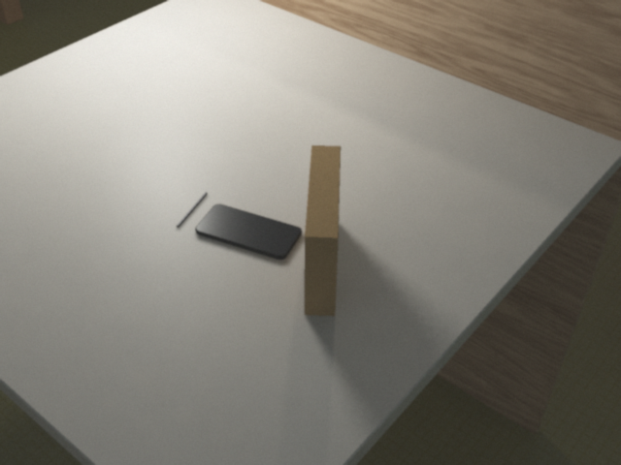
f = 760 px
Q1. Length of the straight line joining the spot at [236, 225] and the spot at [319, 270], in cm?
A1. 21.6

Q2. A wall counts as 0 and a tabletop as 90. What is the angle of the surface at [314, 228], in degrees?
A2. 90

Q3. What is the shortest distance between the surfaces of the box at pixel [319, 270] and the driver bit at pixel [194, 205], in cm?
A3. 16.8

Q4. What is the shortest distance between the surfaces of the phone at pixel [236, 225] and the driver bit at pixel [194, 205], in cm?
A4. 2.5

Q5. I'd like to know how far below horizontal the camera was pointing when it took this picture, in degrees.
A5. 42

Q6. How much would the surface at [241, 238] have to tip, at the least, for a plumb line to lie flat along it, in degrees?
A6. 88

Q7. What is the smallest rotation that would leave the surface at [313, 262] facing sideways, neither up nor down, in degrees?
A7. 0

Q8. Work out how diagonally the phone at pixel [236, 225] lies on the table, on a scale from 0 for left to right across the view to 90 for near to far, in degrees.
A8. 24

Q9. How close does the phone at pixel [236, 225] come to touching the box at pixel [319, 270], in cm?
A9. 1.1

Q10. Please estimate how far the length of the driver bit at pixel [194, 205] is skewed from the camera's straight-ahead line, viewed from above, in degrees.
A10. 23

